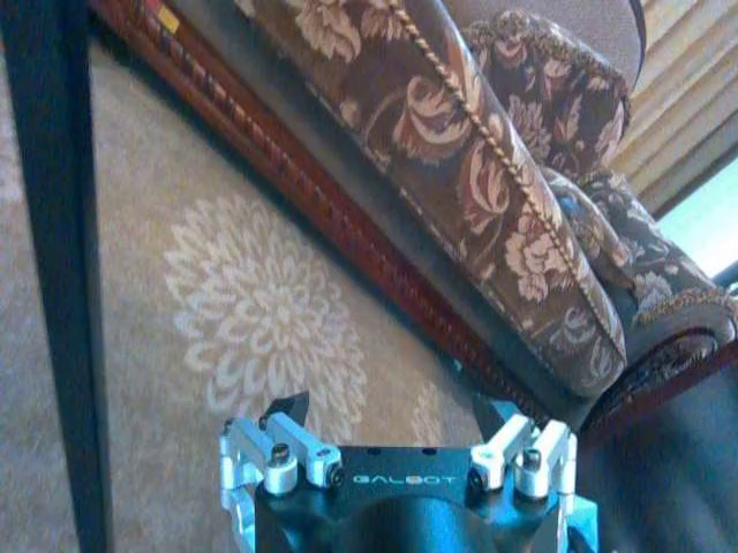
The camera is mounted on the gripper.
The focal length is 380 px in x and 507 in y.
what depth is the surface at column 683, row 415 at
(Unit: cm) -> Close to 61.5 centimeters.
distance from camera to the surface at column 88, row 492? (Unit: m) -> Maybe 0.216 meters.
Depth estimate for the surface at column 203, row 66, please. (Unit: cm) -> Approximately 63.1 centimeters.
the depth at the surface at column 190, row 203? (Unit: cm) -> 66.3 centimeters, roughly.
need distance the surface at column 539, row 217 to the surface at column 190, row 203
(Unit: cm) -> About 68.7 centimeters apart.
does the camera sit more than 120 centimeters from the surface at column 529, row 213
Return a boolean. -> False
